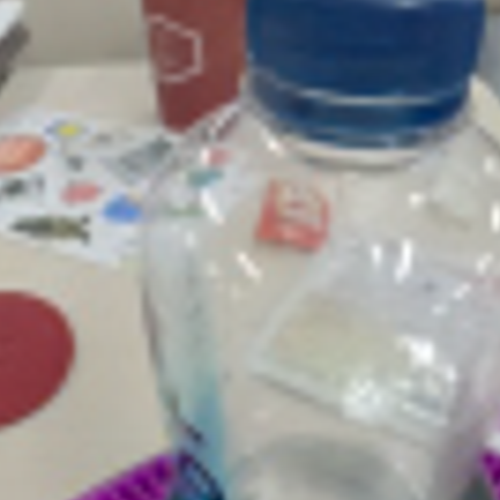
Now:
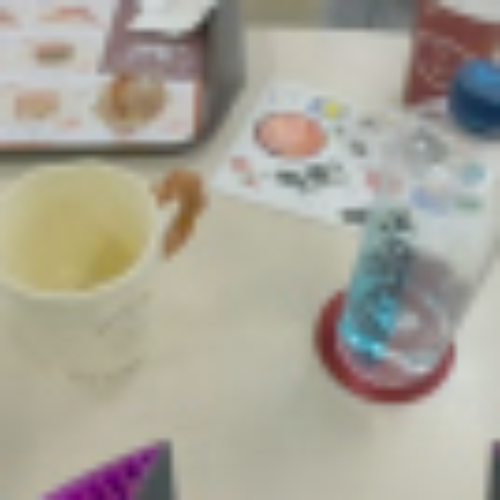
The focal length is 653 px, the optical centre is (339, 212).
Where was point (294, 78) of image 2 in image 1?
[52, 106]
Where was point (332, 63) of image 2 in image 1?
[98, 90]
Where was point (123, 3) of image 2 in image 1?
out of view
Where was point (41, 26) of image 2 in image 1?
out of view
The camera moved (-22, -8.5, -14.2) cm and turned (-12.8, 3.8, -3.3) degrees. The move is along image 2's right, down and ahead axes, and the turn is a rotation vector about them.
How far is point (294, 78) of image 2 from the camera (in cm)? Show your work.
Match in image 1: (52, 106)
Lens distortion: too large to triangulate
Depth ≈ 58.6 cm
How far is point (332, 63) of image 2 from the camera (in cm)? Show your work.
Match in image 1: (98, 90)
Lens distortion: too large to triangulate
Depth ≈ 61.0 cm
